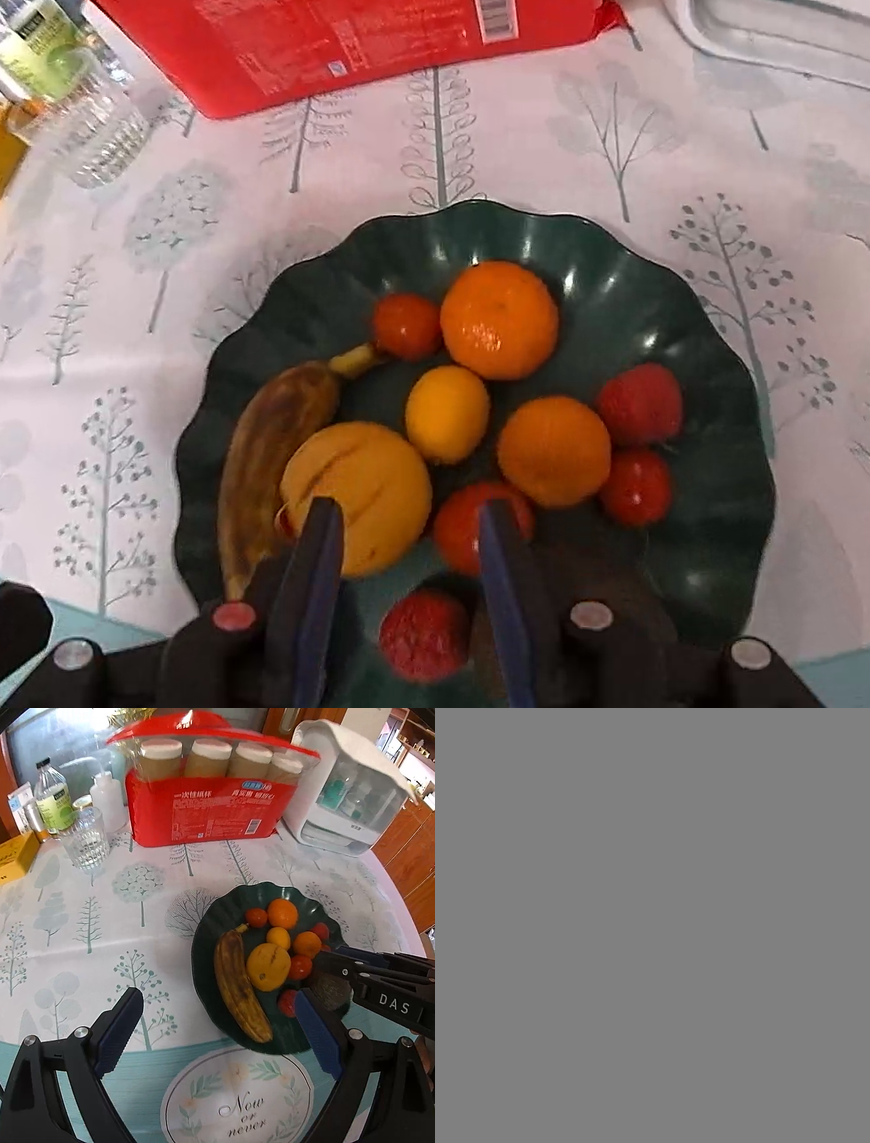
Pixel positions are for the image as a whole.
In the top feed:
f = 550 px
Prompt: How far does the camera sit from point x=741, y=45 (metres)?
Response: 0.258 m

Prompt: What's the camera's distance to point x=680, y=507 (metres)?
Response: 0.180 m

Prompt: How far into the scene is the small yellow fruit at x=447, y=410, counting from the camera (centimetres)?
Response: 19.3 cm

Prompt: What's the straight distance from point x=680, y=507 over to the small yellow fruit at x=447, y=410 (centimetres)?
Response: 9.4 cm

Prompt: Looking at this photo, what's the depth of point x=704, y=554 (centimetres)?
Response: 16.8 cm

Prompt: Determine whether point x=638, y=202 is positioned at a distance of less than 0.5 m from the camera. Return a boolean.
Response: True

